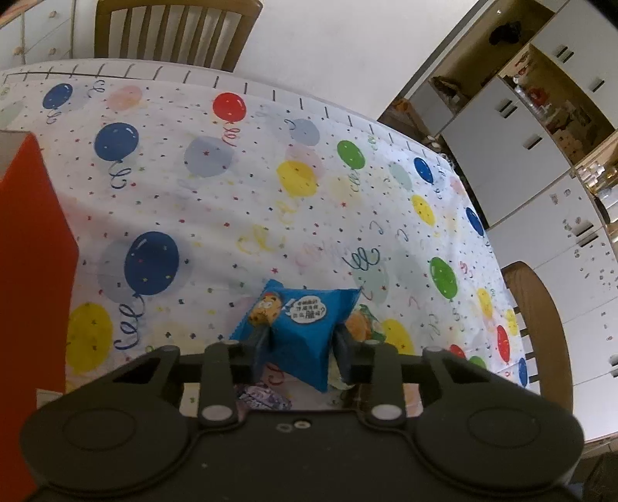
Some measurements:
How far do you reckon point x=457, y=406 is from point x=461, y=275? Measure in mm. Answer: My estimate is 312 mm.
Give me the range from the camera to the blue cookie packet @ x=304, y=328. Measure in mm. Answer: It's about 138 mm away.
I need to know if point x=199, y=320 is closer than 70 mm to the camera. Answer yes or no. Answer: No
